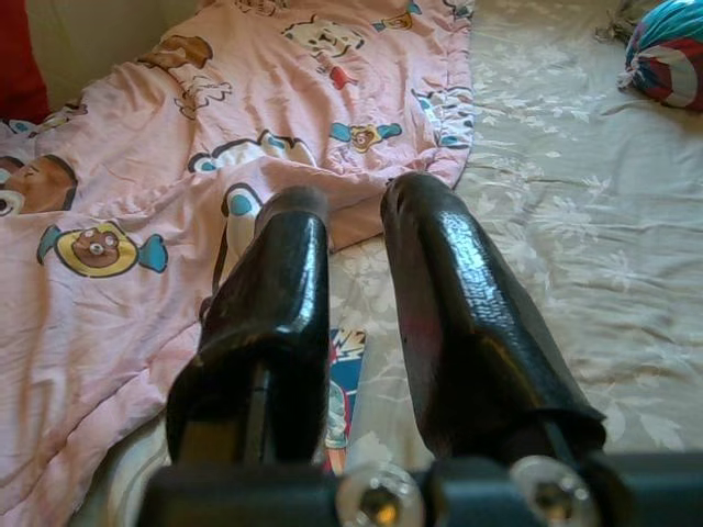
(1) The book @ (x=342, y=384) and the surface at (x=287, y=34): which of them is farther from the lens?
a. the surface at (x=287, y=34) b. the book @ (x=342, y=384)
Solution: a.
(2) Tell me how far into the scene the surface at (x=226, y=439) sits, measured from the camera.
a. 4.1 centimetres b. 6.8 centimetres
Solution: b.
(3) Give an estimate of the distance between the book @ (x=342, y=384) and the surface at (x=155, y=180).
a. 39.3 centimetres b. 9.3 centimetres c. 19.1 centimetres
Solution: a.
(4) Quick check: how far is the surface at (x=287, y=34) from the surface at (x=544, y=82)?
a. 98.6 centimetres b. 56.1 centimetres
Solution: b.
